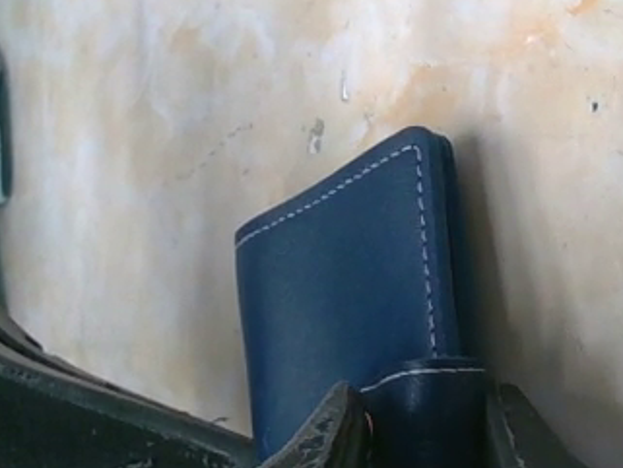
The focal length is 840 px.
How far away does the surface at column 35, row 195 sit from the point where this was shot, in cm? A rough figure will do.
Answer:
That's 39 cm.
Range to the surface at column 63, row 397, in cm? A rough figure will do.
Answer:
Somewhere near 18 cm.
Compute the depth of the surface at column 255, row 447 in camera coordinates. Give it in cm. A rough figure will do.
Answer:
About 19 cm from the camera.
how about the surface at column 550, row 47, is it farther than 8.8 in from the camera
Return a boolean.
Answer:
False
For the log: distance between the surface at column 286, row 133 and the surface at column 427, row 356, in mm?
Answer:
Roughly 87 mm.
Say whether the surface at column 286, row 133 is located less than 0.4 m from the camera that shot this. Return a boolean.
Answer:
True
